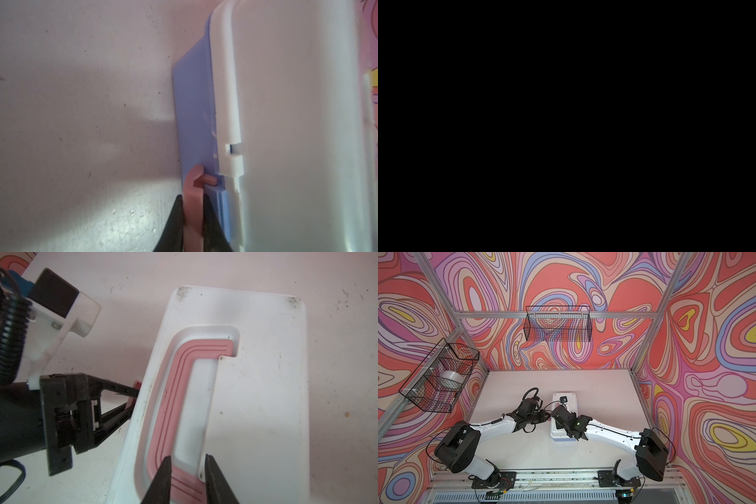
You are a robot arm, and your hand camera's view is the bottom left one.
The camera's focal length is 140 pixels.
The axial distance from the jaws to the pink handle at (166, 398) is 5.4 cm.
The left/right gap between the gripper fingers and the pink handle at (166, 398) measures 1.7 cm to the left.
